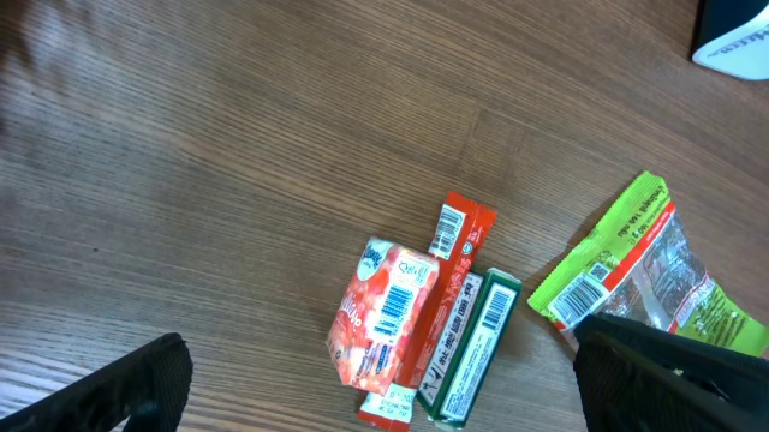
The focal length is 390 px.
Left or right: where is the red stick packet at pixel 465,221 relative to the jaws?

Right

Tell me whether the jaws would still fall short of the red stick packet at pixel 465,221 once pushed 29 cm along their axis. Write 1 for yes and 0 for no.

0

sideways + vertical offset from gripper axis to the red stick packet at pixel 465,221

Right by 5.2 cm / down by 4.1 cm

